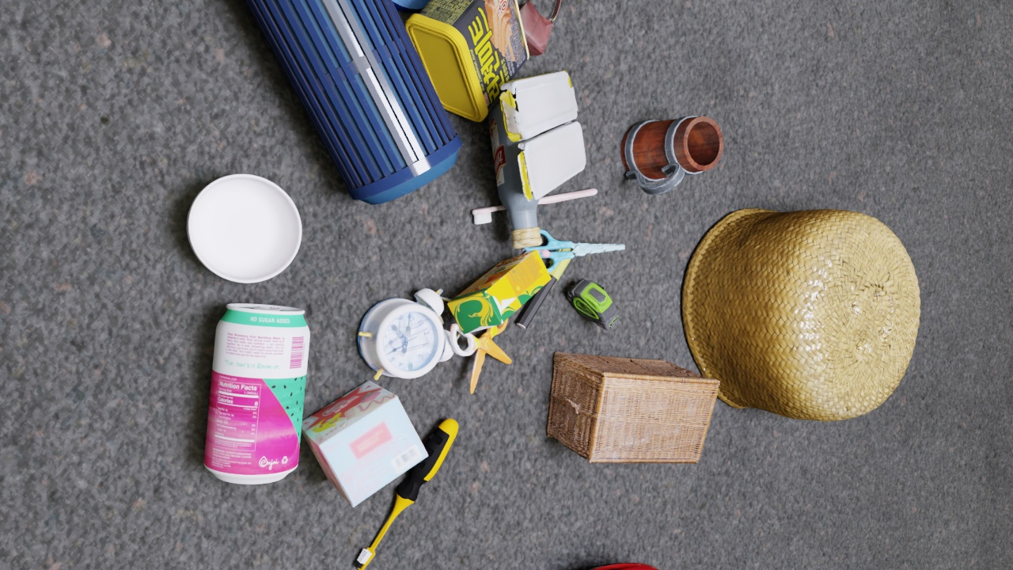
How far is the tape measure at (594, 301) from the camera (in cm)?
91.8
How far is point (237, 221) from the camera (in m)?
0.69
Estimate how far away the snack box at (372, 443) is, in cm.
76.6
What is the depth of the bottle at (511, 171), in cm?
83.7
